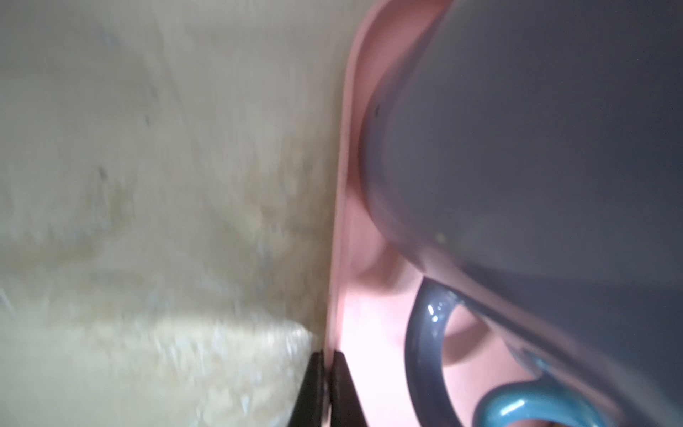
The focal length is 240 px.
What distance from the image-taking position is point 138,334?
103 mm

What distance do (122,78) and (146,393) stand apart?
0.410ft

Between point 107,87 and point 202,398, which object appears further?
point 202,398

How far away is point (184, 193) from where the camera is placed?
9.4cm

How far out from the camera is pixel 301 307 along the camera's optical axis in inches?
4.21

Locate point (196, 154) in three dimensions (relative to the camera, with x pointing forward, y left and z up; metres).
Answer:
(0.092, 0.050, 0.018)

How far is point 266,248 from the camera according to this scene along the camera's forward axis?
0.331 ft

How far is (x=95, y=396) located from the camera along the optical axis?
0.107m

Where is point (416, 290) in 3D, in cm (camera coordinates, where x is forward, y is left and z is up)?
(10.3, -3.9, -3.4)

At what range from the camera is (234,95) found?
89 millimetres

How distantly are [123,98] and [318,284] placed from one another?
100 mm

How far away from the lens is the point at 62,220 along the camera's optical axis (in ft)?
0.302

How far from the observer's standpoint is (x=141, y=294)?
100mm

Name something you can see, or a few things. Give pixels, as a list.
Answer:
- tray (341, 184)

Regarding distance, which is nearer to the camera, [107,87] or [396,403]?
[107,87]

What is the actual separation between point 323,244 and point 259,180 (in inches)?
1.43

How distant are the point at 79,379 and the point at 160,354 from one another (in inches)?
1.43
